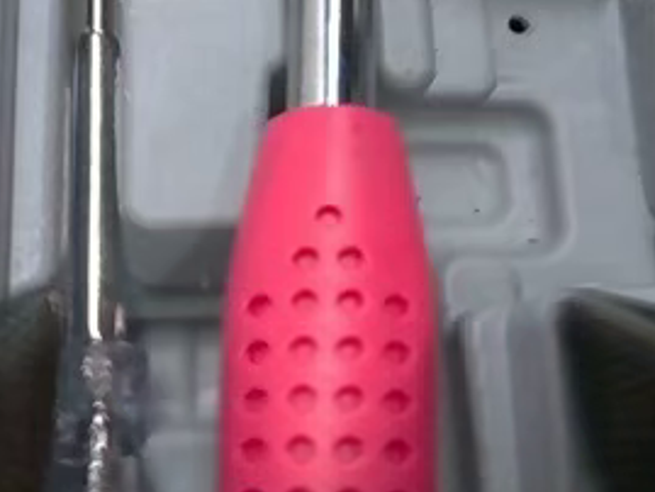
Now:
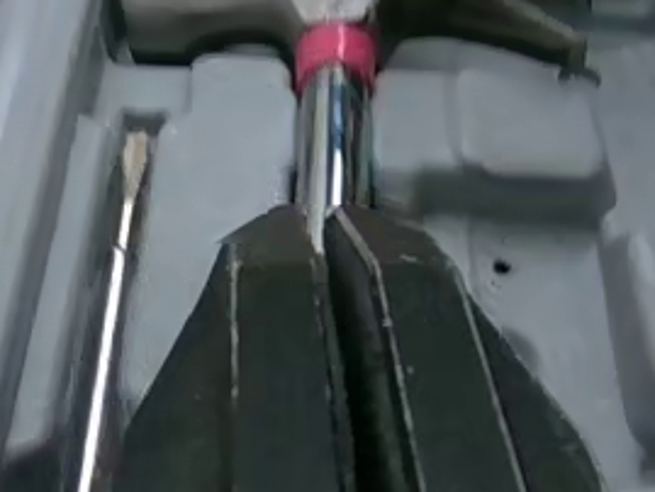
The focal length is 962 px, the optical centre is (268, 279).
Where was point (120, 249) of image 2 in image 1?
[96, 33]
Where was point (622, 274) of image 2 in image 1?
[650, 35]
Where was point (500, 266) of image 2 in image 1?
[516, 24]
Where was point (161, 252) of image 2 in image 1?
[143, 32]
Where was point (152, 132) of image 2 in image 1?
out of view
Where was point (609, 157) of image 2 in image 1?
out of view
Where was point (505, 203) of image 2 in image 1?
out of view
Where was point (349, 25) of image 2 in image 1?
out of view
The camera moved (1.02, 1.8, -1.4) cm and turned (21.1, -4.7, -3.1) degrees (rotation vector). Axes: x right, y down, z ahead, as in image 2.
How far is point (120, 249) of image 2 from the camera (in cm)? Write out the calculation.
In image 1: (96, 33)
Lens distortion: small
Corrected for the turn = (96, 33) rotated by (-21.1, 4.7, 3.1) degrees = (184, 387)
Parallax in y = 387 − 249 = 138 px
Pixels from centre = 387 − 279 = 108 px
Depth = (focal length × move down − pixels from centre × move ahead) / parallax = (962 × 1.8 − 108 × (-1.4)) / 138 = (1731.6 − (-151.2)) / 138 = 1882.8 / 138 = 13.6 cm
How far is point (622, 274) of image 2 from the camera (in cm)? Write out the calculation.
In image 1: (650, 35)
Lens distortion: small
Corrected for the turn = (650, 35) rotated by (-21.1, 4.7, 3.1) degrees = (740, 416)
Parallax in y = 416 − 274 = 142 px
Pixels from centre = 416 − 279 = 137 px
Depth = (focal length × move down − pixels from centre × move ahead) / parallax = (962 × 1.8 − 137 × (-1.4)) / 142 = (1731.6 − (-191.8)) / 142 = 1923.4 / 142 = 13.5 cm
